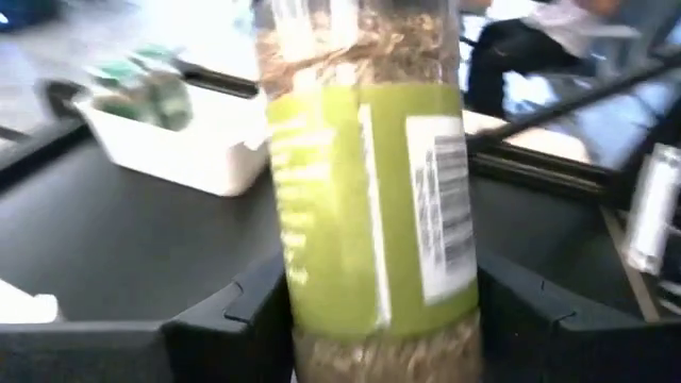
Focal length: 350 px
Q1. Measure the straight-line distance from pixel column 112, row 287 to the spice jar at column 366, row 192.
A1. about 13.4 in

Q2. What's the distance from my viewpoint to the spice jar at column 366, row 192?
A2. about 2.6 in

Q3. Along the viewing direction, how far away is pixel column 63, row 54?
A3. about 99.0 in

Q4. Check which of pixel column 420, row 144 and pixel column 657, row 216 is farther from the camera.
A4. pixel column 657, row 216

